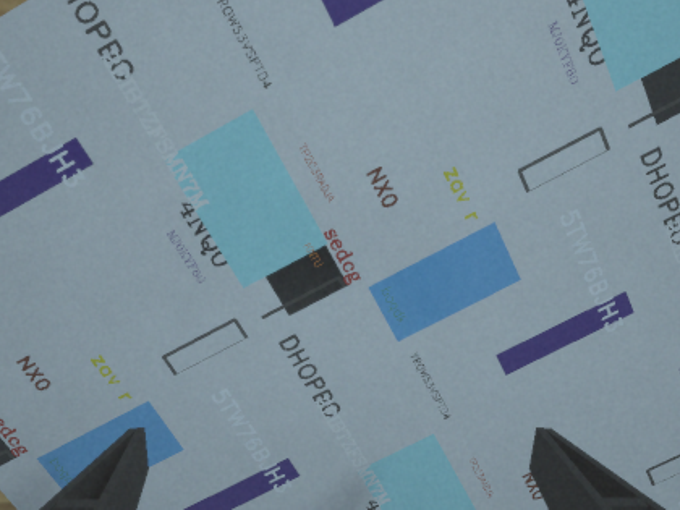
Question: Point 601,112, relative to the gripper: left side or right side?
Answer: right

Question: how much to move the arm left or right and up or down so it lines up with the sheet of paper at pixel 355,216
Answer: right: 5 mm / up: 41 mm

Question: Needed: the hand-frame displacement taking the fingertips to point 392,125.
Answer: right: 14 mm / up: 62 mm / forward: 33 mm

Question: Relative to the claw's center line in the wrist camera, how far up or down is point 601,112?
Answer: up: 65 mm

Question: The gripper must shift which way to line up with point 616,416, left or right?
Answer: right

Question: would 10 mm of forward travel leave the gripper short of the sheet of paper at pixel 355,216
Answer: yes

